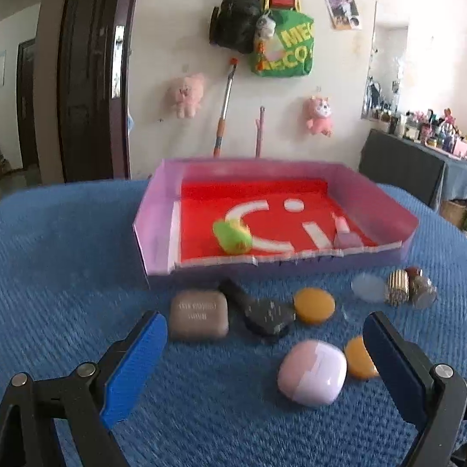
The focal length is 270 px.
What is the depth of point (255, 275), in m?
0.258
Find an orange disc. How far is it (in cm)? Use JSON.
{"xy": [360, 364], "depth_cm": 17.7}
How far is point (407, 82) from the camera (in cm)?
122.4
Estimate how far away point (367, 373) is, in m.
0.171
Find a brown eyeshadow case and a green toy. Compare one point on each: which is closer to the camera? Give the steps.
Brown eyeshadow case: pixel (196, 313), depth: about 20.9 cm
Green toy: pixel (233, 235), depth: about 29.4 cm
Depths: 20.9 < 29.4
Closer to the camera: brown eyeshadow case
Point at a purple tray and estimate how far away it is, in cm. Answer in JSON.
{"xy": [377, 213], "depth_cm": 35.9}
